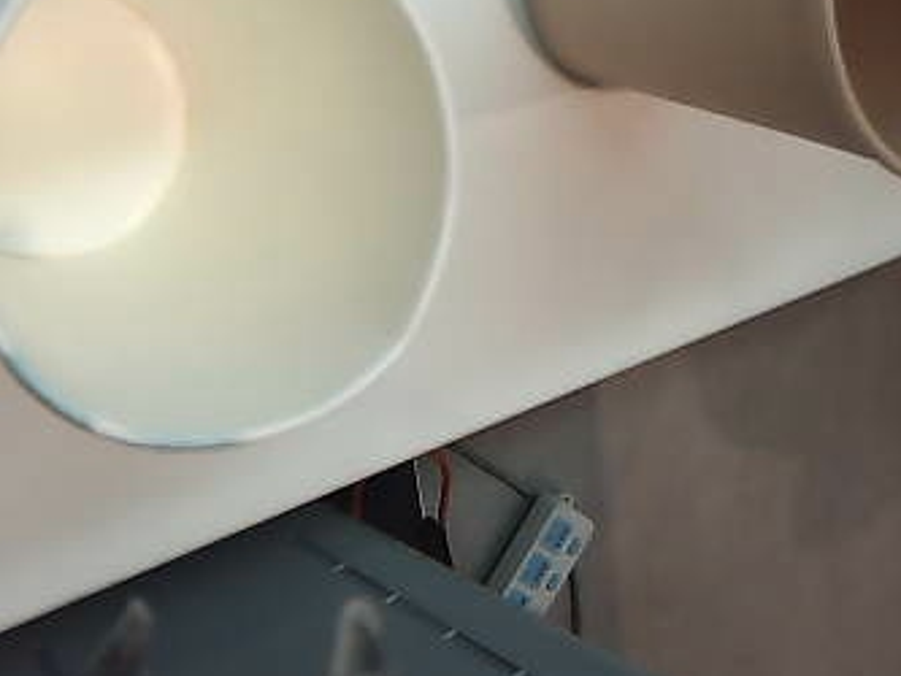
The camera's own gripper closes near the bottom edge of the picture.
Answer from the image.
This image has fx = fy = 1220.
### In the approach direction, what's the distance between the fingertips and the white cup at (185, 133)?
Roughly 0.160 meters ahead of the tips.

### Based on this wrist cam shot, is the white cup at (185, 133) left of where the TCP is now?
Yes

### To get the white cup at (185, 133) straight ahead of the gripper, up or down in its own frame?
The gripper should go down.

